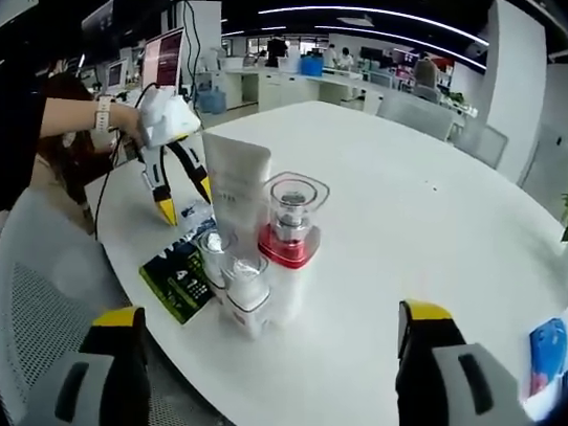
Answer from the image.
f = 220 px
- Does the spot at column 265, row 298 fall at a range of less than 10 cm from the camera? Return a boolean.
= False
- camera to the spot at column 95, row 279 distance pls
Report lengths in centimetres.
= 22.2
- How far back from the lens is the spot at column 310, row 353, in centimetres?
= 19.5
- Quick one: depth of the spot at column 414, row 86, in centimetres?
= 271.8
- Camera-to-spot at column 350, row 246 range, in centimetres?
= 31.5
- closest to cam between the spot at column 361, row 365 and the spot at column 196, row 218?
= spot at column 361, row 365
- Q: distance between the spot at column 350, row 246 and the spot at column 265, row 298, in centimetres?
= 19.0
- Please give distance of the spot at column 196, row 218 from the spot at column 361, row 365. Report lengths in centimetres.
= 31.8
